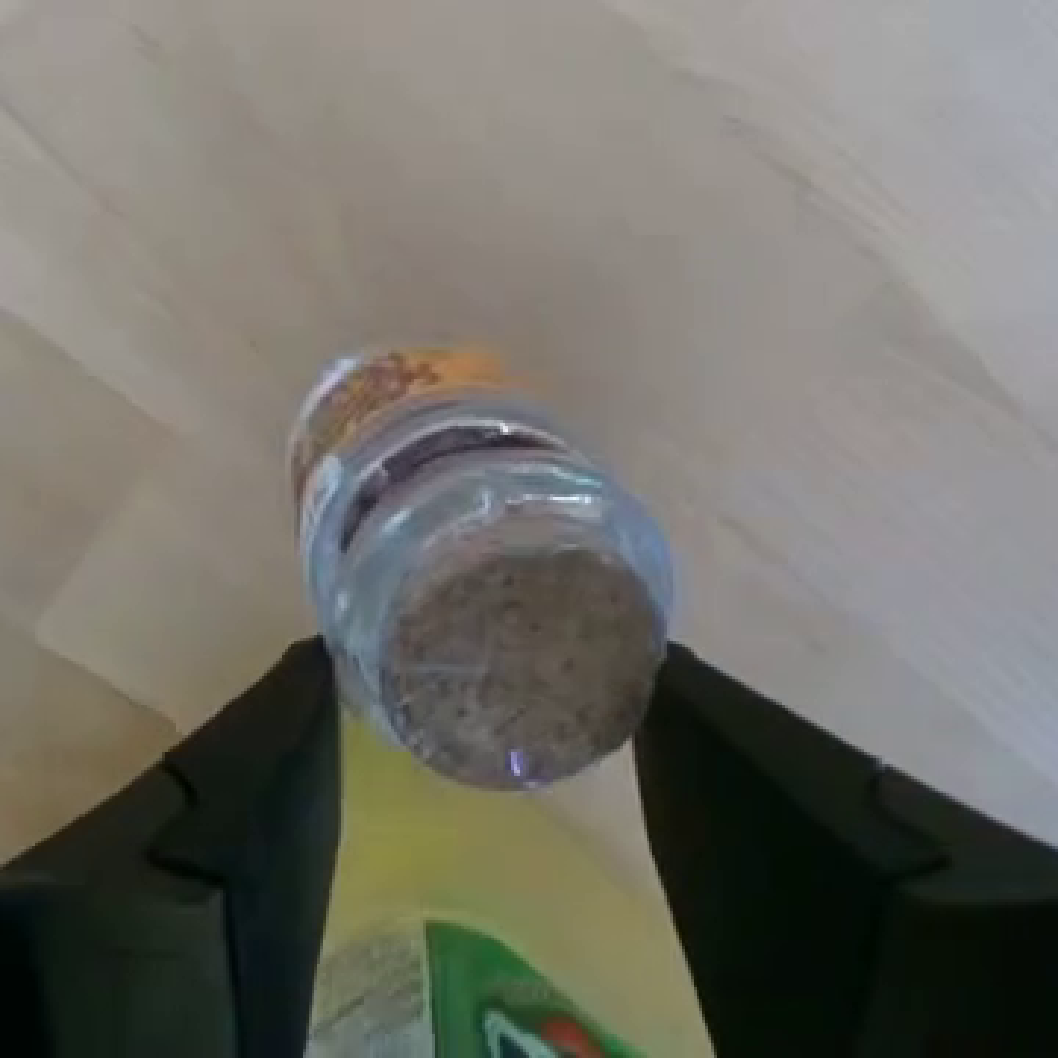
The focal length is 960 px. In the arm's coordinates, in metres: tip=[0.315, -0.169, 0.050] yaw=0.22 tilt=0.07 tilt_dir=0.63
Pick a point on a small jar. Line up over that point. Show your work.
Small jar: at (486, 559)
Where the gripper would land: (498, 688)
Error right in the picture ≈ -0.004 m
Error up in the picture ≈ 0.020 m
Picture right, in the arm's axes = (cos(yaw), sin(yaw)) = (cos(0.22), sin(0.22)) = (0.976, 0.218)
Picture up, in the arm's axes = (-sin(yaw), cos(yaw)) = (-0.218, 0.976)
Move = error right * picture right + error up * picture up = -0.004 * (0.976, 0.218) + 0.020 * (-0.218, 0.976) = (-0.008, 0.019) m
Target = tip + move = (0.315, -0.169) + (-0.008, 0.019) = (0.307, -0.150) m
Distance to move = sqrt((-0.008)^2 + 0.019^2) = 0.021 m
Lined up already (within 0.02 m)? 0.021 >= 0.02, so no
